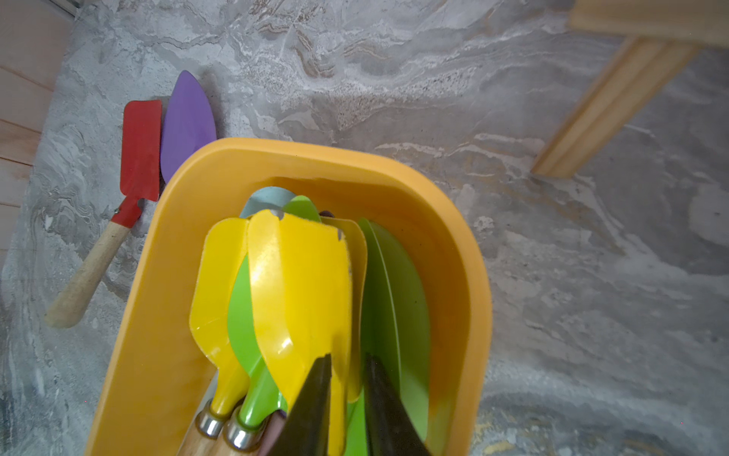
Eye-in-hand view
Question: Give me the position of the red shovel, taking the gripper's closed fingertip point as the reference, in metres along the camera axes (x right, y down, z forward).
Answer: (-0.204, -0.153, 0.155)

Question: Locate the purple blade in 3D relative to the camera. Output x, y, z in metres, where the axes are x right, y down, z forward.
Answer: (-0.142, -0.080, 0.225)

